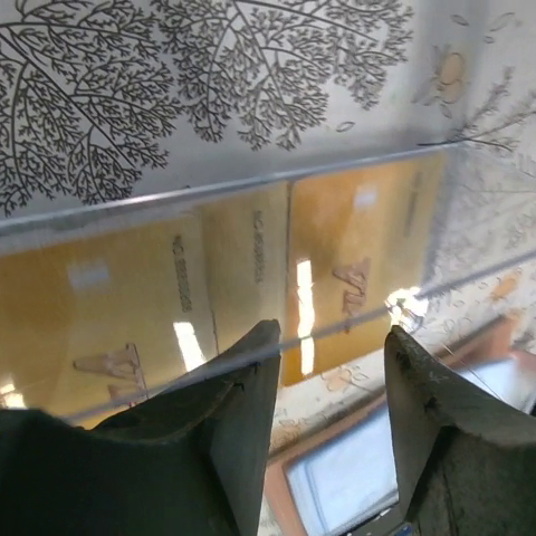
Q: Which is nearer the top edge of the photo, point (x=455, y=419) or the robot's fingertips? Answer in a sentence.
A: The robot's fingertips are closer to the top edge than point (x=455, y=419).
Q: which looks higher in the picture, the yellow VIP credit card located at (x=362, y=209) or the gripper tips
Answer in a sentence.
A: The yellow VIP credit card located at (x=362, y=209) is higher in the picture.
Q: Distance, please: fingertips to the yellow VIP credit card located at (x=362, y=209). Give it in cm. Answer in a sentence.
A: From the fingertips, the distance to the yellow VIP credit card located at (x=362, y=209) comes to 4.4 centimeters.
